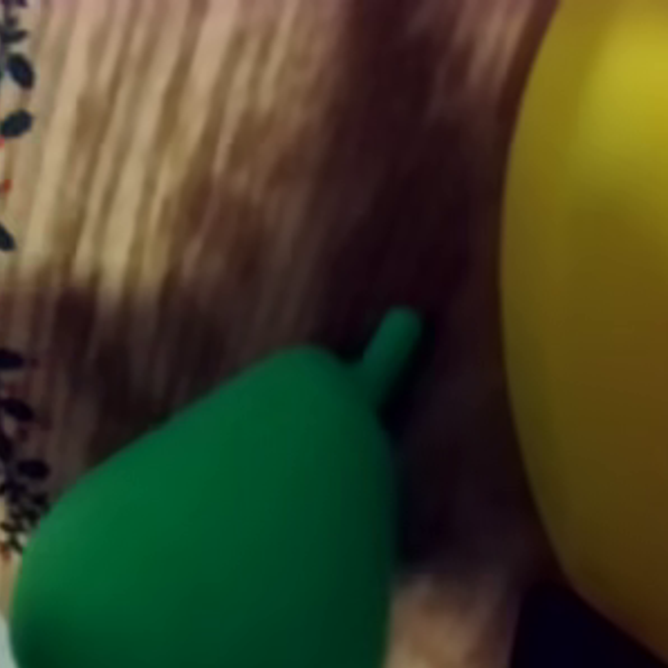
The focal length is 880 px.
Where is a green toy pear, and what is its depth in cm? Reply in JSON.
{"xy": [200, 613], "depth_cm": 12.5}
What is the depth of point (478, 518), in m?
0.17
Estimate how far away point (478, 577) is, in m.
0.17
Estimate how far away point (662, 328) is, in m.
0.11
